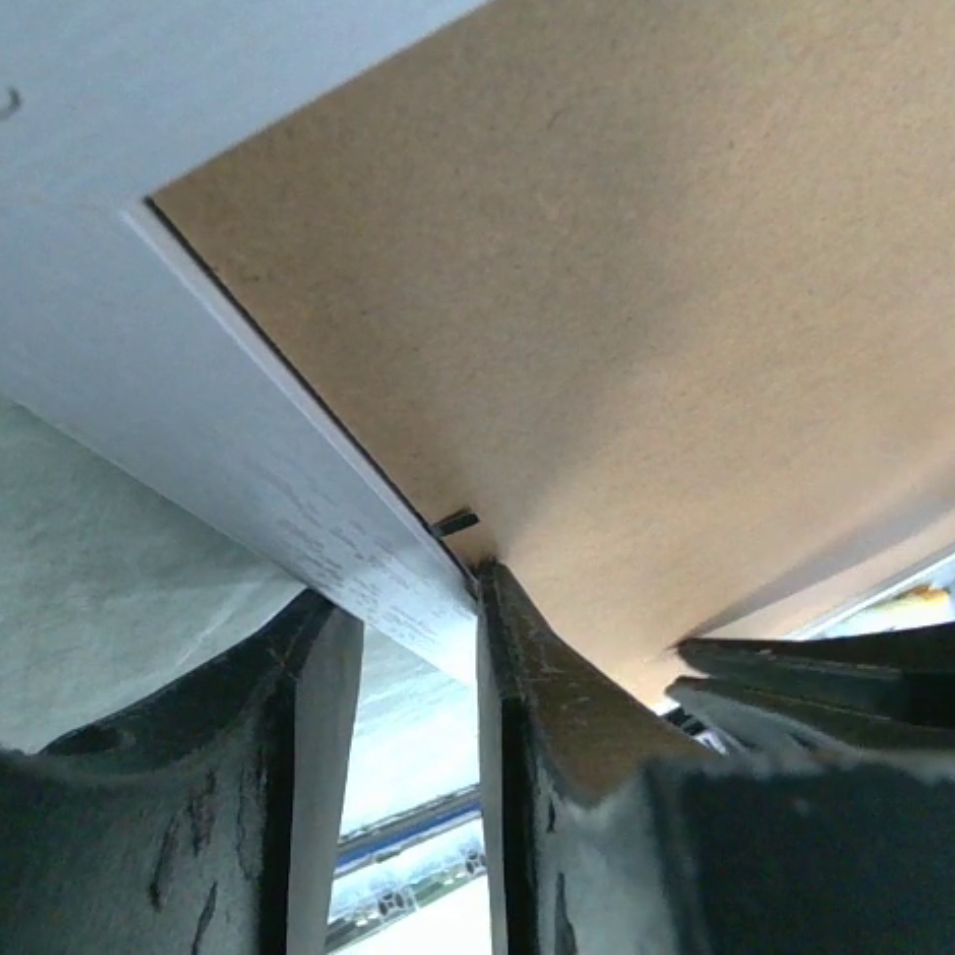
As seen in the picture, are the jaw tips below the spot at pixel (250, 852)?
no
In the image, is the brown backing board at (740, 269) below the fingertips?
no
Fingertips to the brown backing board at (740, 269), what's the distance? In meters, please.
0.075 meters
